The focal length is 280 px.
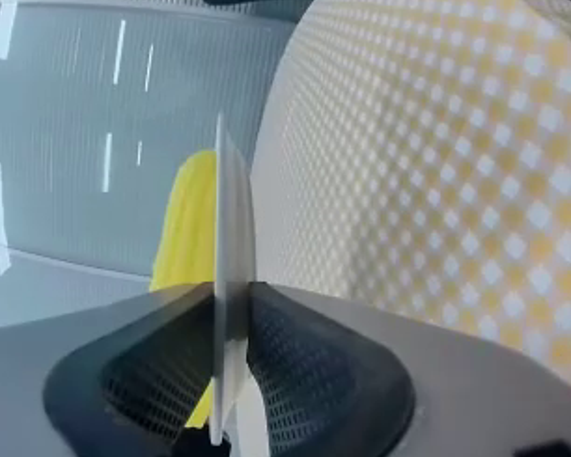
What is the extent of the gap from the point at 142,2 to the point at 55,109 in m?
0.509

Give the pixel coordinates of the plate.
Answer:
[230,232]

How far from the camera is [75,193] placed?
0.887m

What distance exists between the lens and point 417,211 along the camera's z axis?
0.196m

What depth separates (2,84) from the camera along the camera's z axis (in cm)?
63.8

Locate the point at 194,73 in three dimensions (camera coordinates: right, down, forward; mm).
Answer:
(-299, -516, 818)

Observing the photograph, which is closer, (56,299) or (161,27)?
(161,27)

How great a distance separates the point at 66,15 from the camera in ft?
1.985

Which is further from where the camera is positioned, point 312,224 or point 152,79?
point 152,79

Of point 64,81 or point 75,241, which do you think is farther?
point 75,241

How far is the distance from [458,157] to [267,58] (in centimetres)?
89.3

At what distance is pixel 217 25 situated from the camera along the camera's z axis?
0.763 m

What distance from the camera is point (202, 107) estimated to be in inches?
34.37

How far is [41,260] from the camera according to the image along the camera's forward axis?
964mm

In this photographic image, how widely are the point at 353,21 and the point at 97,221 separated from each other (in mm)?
1080

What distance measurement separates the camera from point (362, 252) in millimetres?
262

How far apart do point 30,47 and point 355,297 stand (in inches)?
48.46

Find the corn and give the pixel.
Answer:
(183, 215)

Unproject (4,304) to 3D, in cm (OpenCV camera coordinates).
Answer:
(-131.9, 48.3, 101.7)
